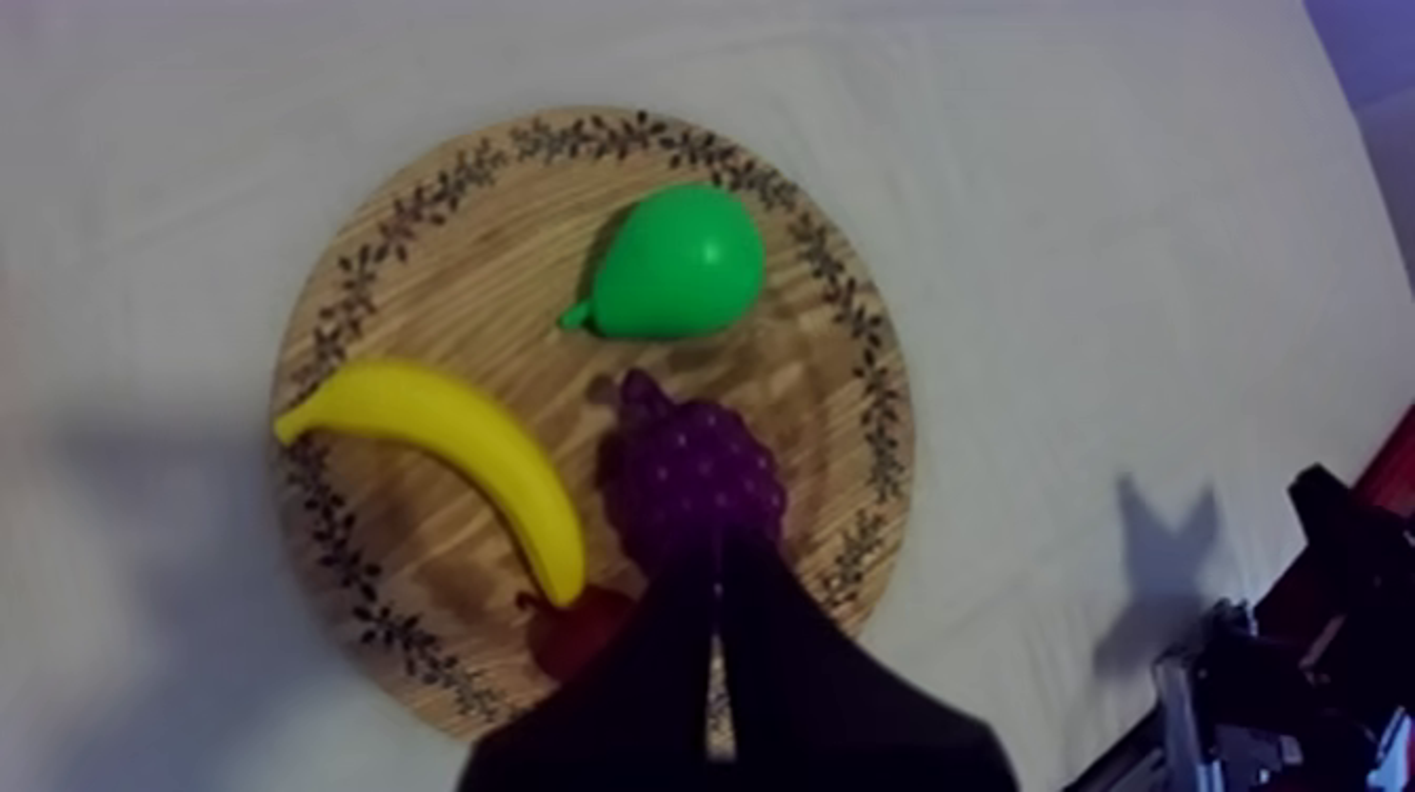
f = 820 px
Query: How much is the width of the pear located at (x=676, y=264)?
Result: 81 millimetres
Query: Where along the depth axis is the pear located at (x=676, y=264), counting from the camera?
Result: 366 millimetres
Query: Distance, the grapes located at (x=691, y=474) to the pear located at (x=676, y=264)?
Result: 95 millimetres
